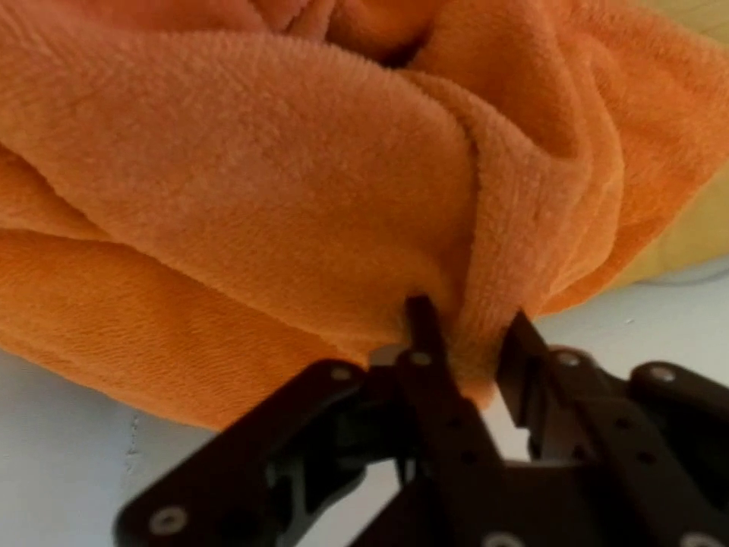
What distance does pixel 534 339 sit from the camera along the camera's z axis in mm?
139

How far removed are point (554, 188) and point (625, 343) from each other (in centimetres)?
23.1

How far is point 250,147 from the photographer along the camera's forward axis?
128 millimetres

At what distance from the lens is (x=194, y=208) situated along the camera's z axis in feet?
0.434

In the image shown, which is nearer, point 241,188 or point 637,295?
point 241,188

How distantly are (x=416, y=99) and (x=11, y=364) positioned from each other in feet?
0.910

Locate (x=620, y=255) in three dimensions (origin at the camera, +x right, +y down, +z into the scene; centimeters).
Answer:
(13.0, -0.9, 28.5)

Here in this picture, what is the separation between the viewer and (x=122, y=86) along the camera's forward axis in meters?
0.113

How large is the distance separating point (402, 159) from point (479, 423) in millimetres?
69

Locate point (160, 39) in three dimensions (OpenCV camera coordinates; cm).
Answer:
(-4.3, -4.9, 11.6)

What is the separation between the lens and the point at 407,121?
0.447 feet

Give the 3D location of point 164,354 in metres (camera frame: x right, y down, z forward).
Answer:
(-0.064, 0.026, 0.178)

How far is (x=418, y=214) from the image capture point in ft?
0.473

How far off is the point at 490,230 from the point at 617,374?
23.3 cm

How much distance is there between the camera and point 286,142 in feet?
0.425

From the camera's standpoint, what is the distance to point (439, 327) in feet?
0.487

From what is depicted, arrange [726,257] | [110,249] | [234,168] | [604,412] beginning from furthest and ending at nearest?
[726,257], [110,249], [234,168], [604,412]

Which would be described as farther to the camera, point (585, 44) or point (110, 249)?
point (585, 44)

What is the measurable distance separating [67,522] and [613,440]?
0.318 metres

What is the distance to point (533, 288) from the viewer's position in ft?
0.490

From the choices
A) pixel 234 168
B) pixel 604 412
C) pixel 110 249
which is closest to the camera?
pixel 604 412

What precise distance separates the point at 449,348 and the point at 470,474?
67mm

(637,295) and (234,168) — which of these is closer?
(234,168)
